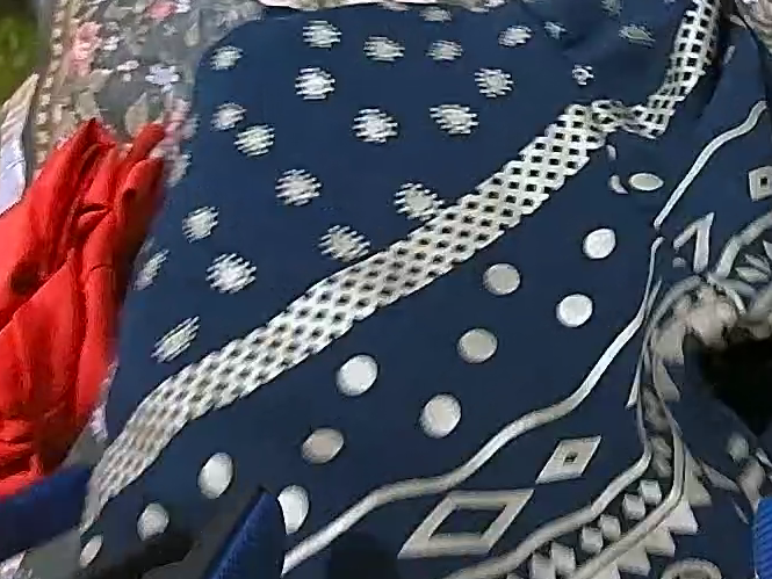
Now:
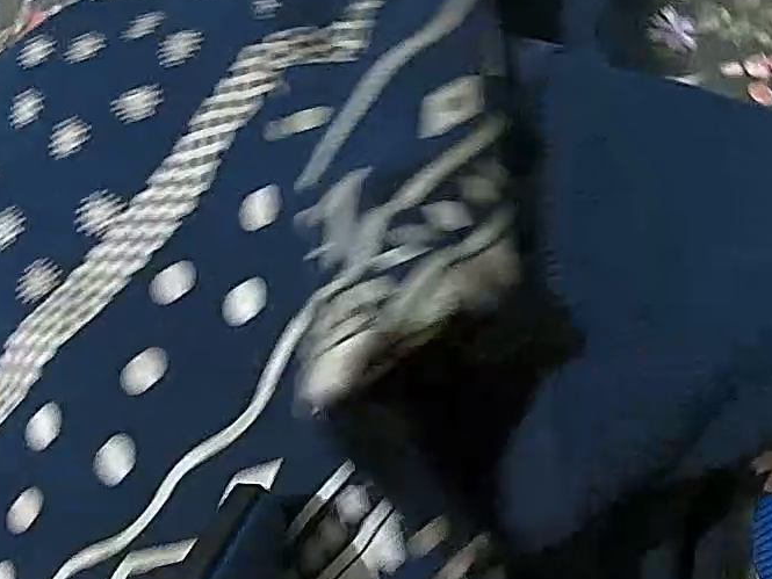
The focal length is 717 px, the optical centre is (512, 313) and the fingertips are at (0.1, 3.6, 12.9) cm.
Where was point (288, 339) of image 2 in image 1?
[618, 343]
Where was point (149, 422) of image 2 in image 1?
[476, 390]
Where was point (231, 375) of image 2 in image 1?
[562, 364]
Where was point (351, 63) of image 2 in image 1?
[655, 140]
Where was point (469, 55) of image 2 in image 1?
[764, 151]
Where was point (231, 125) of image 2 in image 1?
[560, 168]
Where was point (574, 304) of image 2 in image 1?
out of view
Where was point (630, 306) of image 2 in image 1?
out of view
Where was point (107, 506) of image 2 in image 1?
[426, 452]
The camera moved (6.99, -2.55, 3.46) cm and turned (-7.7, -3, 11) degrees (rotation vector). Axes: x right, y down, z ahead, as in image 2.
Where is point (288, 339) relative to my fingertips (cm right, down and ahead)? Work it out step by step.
Match in image 1: (618, 343)
Lens distortion: small
Without the rotation = (618, 343) rotated by (7.7, 3, -11) degrees = (652, 222)
Shift in x = 652 − 288 = 364 px
Pixels from centre = 652 − 512 = 140 px
Depth = (focal length × move right − pixels from centre × move ahead) ÷ shift = (717 × 6.99 − 140 × 3.46) ÷ 364 = (5011.83 − 484.4) ÷ 364 = 4527.43 ÷ 364 = 12.4 cm
Right of the camera = (x − centre x) × depth ÷ focal length = (288 − 512) × 12.4 ÷ 717 = -3.9 cm
Down from the camera = (y − centre y) × depth ÷ focal length = (339 − 313) × 12.4 ÷ 717 = 0.4 cm
Offset = (right, down, depth) − fingertips = (-3.9, 0.4, 12.4) − (0.1, 3.6, 12.9) = (-4.0, -3.2, -0.5) cm
Would closing now pinch that exact spot? no
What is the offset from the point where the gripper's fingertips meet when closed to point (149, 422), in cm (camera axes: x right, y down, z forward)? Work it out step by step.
Match in image 1: (476, 390)
Lens distortion: too large to triangulate
Depth by eye ≈ 12.2 cm
Right of the camera ≈ -6.9 cm
Down from the camera ≈ 2.1 cm
Offset = (right, down, depth) − fingertips = (-6.9, 2.1, 12.2) − (0.1, 3.6, 12.9) = (-7.0, -1.5, -0.7) cm
Would closing now pinch that exact spot? no
